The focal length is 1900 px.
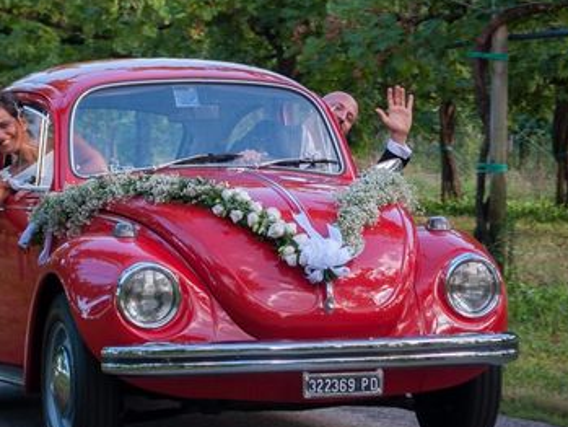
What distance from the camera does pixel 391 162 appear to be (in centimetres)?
1006

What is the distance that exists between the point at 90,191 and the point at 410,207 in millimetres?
1511

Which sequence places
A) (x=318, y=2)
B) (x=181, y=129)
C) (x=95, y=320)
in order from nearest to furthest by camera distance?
(x=95, y=320) < (x=181, y=129) < (x=318, y=2)

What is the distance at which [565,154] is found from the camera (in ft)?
138

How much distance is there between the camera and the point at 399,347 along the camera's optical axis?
814 centimetres

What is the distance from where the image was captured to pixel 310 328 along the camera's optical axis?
8.11 metres

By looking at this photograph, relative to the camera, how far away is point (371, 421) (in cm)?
1035

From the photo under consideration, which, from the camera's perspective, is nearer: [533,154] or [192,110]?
[192,110]

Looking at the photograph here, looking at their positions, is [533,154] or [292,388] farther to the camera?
[533,154]

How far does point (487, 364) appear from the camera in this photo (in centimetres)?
840

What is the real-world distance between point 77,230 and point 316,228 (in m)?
1.17

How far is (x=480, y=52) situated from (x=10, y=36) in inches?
347

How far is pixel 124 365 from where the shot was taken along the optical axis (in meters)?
7.83

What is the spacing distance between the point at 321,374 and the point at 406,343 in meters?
0.39

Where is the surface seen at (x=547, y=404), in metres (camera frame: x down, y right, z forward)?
(1.10, 1.52, 11.02)

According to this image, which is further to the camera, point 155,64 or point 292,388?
point 155,64

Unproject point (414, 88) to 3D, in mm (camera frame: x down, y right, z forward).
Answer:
(-1411, 1475, 21594)

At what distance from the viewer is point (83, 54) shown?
23.3m

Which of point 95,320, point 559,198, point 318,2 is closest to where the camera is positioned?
point 95,320

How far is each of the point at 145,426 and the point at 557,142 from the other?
108ft

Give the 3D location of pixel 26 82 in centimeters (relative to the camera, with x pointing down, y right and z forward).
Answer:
(-72, -141, 1041)

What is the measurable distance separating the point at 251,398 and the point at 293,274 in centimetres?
56

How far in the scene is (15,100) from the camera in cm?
1019
